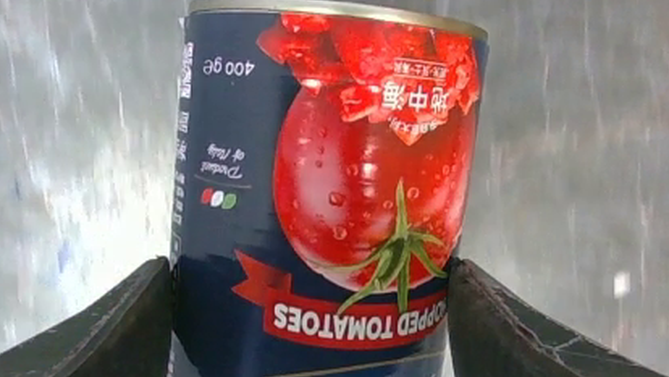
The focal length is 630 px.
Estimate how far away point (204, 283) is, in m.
0.132
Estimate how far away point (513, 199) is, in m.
0.199
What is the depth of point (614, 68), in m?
0.191
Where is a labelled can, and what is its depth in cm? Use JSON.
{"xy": [328, 112], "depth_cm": 11.9}
